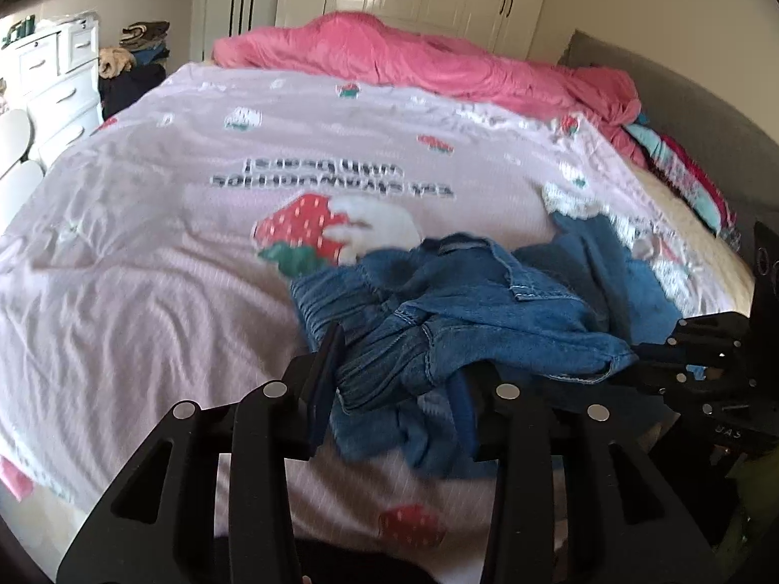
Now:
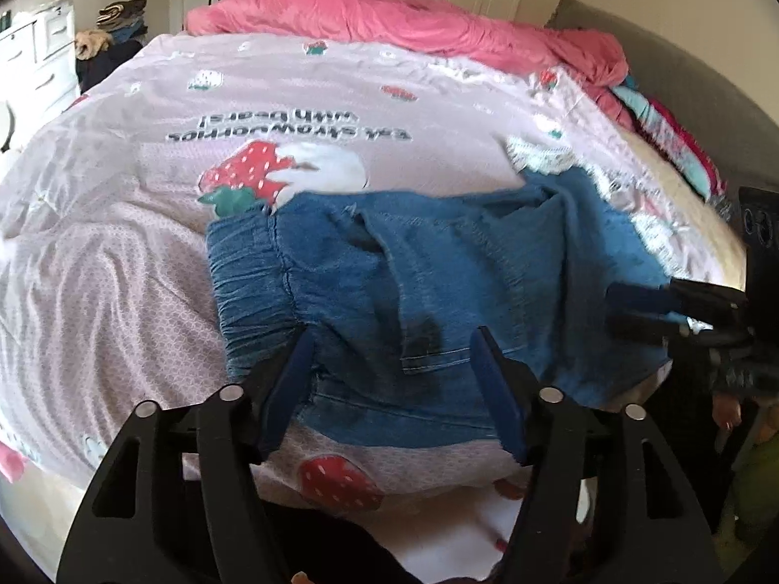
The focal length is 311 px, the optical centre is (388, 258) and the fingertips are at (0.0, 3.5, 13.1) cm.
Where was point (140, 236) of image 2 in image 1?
[199, 290]
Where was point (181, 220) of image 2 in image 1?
[243, 276]
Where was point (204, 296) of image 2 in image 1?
[280, 361]
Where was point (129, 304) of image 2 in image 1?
[193, 362]
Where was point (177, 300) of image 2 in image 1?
[251, 364]
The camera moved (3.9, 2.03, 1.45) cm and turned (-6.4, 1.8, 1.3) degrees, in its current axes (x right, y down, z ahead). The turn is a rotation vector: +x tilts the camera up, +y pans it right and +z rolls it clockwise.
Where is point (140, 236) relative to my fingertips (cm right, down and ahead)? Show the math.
Match in image 1: (199, 290)
Lens distortion: too large to triangulate
Depth by eye: about 16.7 cm
Right of the camera: about -17.6 cm
Down from the camera: about -1.5 cm
Offset = (right, down, depth) - fingertips = (-17.6, -1.5, 16.7) - (0.0, 3.5, 13.1) = (-17.6, -5.0, 3.6) cm
Between the fingers? no
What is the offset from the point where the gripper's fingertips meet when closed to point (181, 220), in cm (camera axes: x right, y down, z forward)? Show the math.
Match in image 1: (243, 276)
Lens distortion: too large to triangulate
Depth by eye: about 18.4 cm
Right of the camera: about -14.8 cm
Down from the camera: about -2.7 cm
Offset = (right, down, depth) - fingertips = (-14.8, -2.7, 18.4) - (0.0, 3.5, 13.1) = (-14.8, -6.2, 5.3) cm
Between the fingers? no
